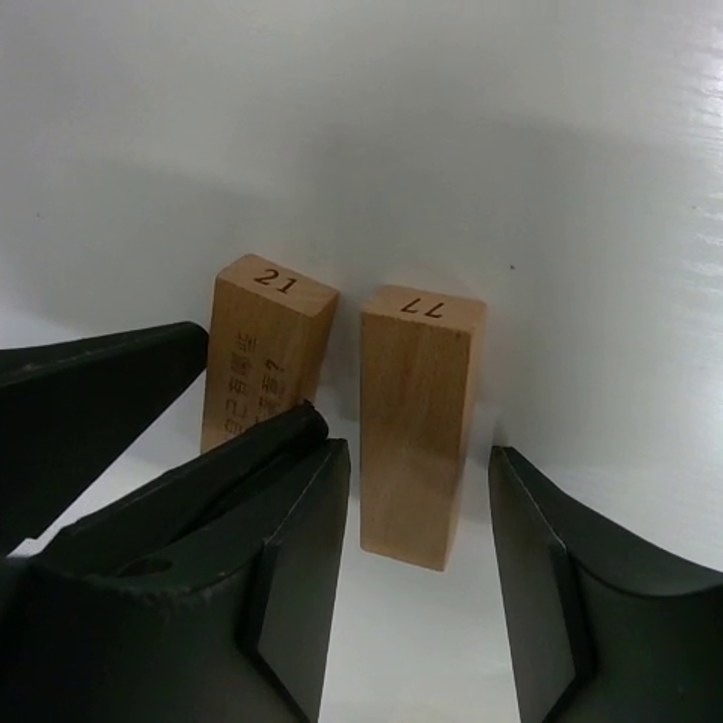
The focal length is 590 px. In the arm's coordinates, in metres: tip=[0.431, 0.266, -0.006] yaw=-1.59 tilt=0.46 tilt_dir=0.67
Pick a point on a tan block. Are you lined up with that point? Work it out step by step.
Tan block: pixel (417, 392)
Where the gripper would land: (414, 454)
Error right in the picture ≈ 0.004 m
Error up in the picture ≈ 0.023 m
Picture right, in the arm's axes = (cos(yaw), sin(yaw)) = (cos(-1.59), sin(-1.59)) = (-0.019, -1.000)
Picture up, in the arm's axes = (-sin(yaw), cos(yaw)) = (1.000, -0.019)
Move = error right × picture right + error up × picture up = 0.004 × (-0.019, -1.000) + 0.023 × (1.000, -0.019) = (0.023, -0.004) m
New position = tip + move = (0.431, 0.266) + (0.023, -0.004) = (0.454, 0.262) m
Distance to move = √(0.023² + (-0.004)²) = 0.023 m
Lined up (within 0.02 m)? 0.023 ≥ 0.02, so no
